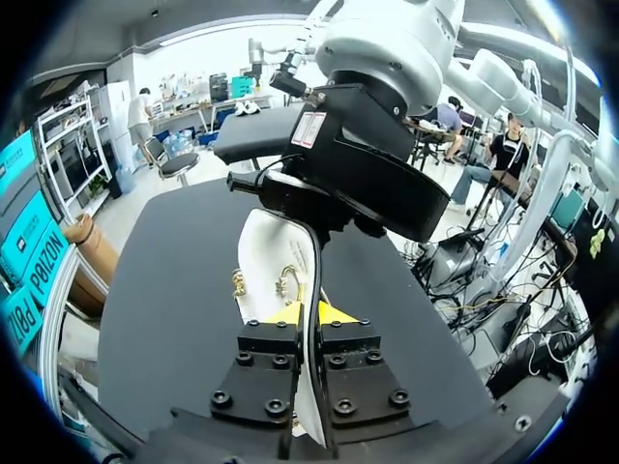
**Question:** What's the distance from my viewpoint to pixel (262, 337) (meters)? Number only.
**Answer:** 0.075

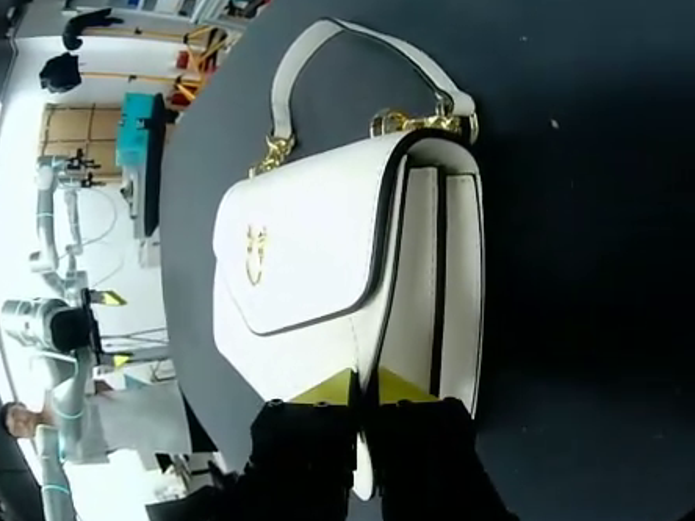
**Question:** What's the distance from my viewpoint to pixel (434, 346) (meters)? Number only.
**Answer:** 0.116

